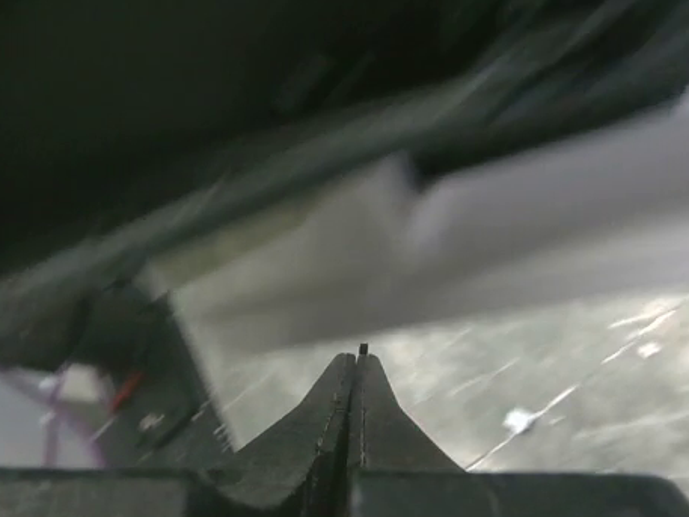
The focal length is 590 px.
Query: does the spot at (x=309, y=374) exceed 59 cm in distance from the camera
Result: no
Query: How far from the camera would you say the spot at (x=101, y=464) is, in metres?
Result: About 0.484 m.
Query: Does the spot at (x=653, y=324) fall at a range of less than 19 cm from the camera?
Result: no
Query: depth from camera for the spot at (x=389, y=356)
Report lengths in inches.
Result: It's about 15.0 in away.
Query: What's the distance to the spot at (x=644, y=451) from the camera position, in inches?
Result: 11.3 in, roughly.
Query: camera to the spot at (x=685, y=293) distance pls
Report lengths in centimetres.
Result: It's 30.1 cm away.
